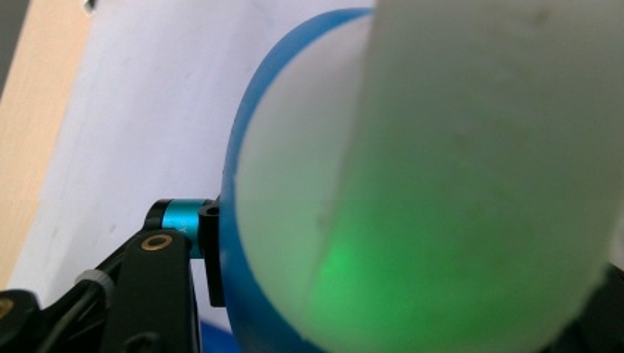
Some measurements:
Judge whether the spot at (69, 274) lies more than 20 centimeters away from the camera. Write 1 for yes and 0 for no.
1
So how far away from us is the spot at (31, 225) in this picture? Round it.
~37 centimeters
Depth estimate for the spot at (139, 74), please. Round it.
~36 centimeters
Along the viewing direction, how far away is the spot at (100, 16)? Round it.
~36 centimeters
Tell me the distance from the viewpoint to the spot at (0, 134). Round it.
~38 centimeters
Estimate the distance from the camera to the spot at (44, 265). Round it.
~37 centimeters
